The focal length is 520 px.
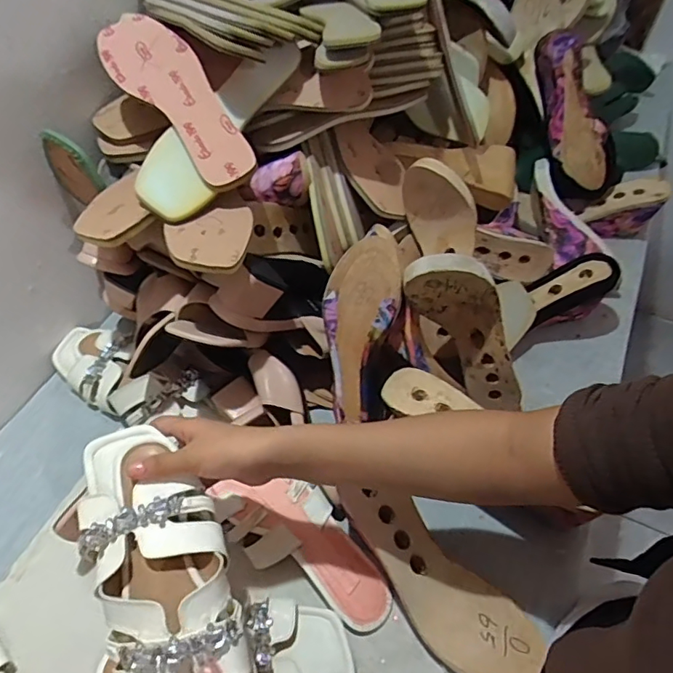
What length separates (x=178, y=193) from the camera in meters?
0.52

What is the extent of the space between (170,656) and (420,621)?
0.23 meters

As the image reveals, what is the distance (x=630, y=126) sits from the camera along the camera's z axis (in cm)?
96.9

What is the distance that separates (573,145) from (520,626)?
0.63 meters

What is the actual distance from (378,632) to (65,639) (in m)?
0.31

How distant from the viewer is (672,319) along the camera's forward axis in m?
1.56

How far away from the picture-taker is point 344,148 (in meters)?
0.64

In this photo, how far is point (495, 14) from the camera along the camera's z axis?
0.72m

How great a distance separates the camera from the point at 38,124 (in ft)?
1.82

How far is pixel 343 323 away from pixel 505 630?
33.0cm

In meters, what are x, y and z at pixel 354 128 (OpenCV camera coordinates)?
(0.022, -0.261, 0.651)

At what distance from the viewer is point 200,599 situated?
0.38 meters

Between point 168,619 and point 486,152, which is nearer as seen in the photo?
point 168,619

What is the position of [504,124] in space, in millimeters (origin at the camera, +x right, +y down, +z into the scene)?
(250, -316, 775)

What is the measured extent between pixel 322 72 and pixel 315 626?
0.57m

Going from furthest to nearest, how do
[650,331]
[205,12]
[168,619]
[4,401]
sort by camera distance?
[650,331] → [4,401] → [205,12] → [168,619]

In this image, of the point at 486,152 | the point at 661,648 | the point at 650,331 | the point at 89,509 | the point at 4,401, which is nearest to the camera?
the point at 661,648

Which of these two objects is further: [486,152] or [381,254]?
[486,152]

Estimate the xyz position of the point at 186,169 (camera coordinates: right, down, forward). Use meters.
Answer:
(-0.153, -0.170, 0.529)

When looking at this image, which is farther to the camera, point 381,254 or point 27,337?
point 27,337

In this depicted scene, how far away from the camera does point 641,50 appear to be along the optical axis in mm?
1052

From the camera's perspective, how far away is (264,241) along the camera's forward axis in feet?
1.98
